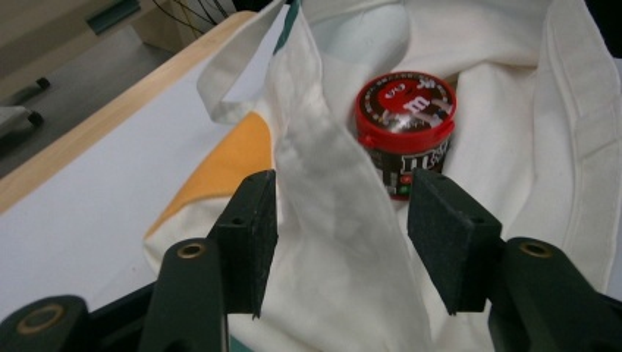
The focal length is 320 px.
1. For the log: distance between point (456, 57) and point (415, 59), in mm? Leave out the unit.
34
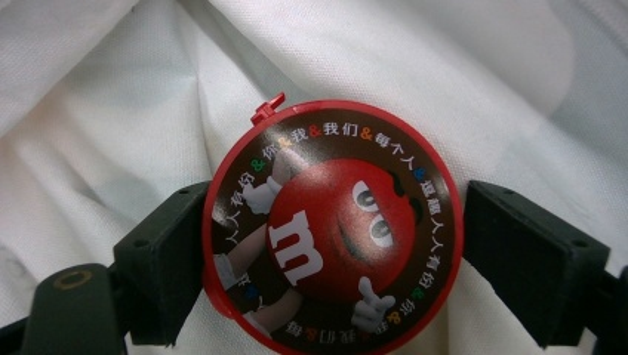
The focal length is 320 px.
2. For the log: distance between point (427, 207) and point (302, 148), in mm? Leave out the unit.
33
